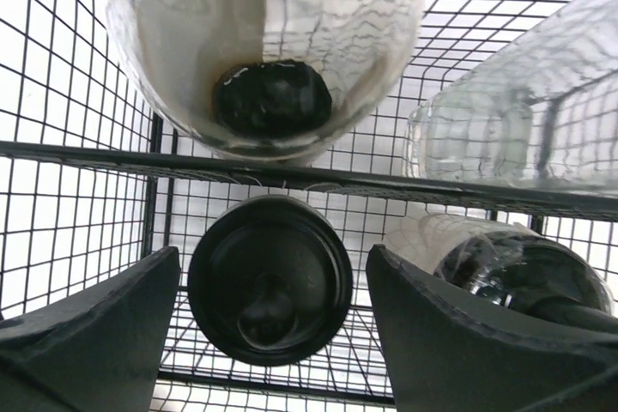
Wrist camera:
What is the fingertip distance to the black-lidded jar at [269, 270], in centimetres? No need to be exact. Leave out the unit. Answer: 2
